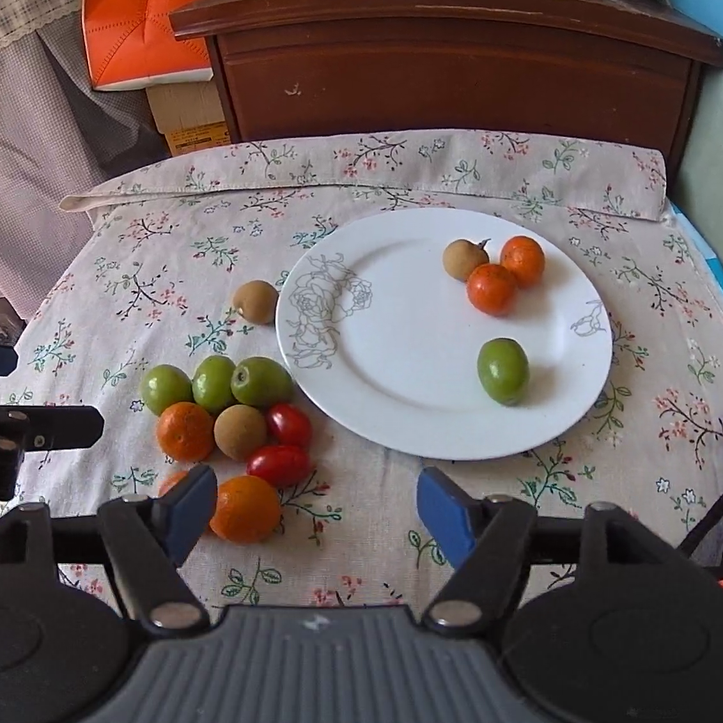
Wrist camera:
the brown fruit at x=240, y=431 breadth: 2.8cm
farther from camera (the white plate vs the dark wooden cabinet): the dark wooden cabinet
the brown fruit at x=240, y=431 depth estimate: 23.5cm
the green fruit at x=502, y=370 distance from viewpoint: 22.7cm
